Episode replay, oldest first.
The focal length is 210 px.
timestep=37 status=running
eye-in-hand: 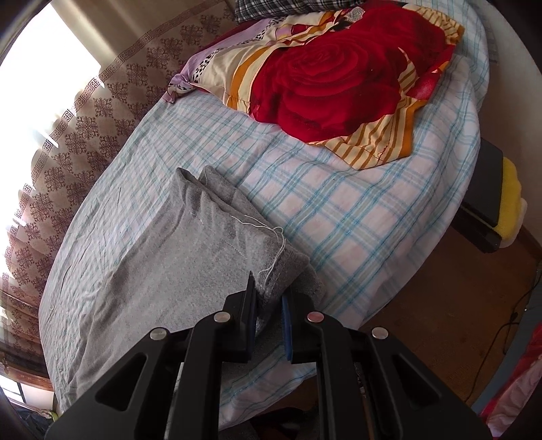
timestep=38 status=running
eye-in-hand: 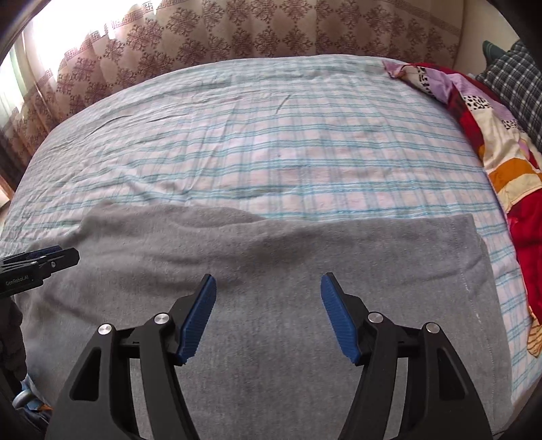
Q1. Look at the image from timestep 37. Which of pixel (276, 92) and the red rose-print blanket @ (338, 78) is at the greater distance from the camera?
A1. pixel (276, 92)

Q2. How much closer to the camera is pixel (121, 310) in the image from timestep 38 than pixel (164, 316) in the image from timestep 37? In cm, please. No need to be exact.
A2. 4 centimetres

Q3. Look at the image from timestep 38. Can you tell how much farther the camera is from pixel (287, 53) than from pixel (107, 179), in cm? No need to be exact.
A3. ~37 centimetres

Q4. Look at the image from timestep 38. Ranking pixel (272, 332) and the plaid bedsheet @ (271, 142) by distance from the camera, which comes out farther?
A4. the plaid bedsheet @ (271, 142)

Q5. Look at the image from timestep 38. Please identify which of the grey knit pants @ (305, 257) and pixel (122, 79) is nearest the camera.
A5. the grey knit pants @ (305, 257)

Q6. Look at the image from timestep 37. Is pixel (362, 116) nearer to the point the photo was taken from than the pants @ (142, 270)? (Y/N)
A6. Y

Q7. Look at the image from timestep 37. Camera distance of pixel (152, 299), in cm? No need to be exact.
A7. ~21 centimetres

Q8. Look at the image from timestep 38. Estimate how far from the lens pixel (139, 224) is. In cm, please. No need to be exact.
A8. ~19 centimetres

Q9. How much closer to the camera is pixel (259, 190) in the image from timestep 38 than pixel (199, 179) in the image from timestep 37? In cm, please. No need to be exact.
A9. 5 centimetres

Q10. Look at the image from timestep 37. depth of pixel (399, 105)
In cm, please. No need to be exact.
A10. ~14 centimetres

